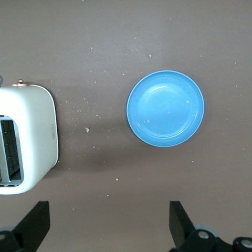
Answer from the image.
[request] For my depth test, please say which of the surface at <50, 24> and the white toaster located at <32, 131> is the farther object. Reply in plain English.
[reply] Between the surface at <50, 24> and the white toaster located at <32, 131>, the greater distance from the camera belongs to the surface at <50, 24>.
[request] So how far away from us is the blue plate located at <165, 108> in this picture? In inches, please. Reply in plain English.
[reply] The blue plate located at <165, 108> appears at a camera distance of 21.3 inches.
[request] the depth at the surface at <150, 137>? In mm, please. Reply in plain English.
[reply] The surface at <150, 137> lies at roughly 551 millimeters from the camera.
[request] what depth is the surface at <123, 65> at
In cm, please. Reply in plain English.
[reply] In this image, the depth of the surface at <123, 65> is roughly 52.2 centimeters.
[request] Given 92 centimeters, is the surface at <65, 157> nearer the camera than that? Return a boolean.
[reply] true
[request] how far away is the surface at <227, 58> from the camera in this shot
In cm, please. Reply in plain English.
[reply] Along the camera's viewing axis, the surface at <227, 58> is 52.3 centimeters out.
